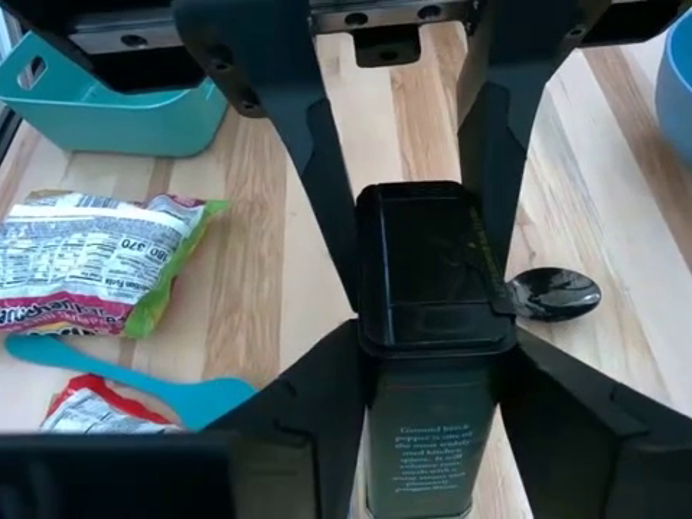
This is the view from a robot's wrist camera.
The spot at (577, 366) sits 7.6 centimetres from the camera.
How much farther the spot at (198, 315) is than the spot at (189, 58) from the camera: 16.1 centimetres.
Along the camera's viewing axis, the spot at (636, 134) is 34.6 centimetres out.
